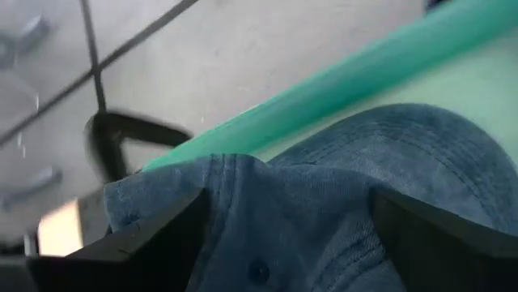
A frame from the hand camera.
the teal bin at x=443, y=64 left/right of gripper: right
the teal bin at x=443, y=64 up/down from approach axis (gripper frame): 0.049 meters up
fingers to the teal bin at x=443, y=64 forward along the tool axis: 0.075 meters
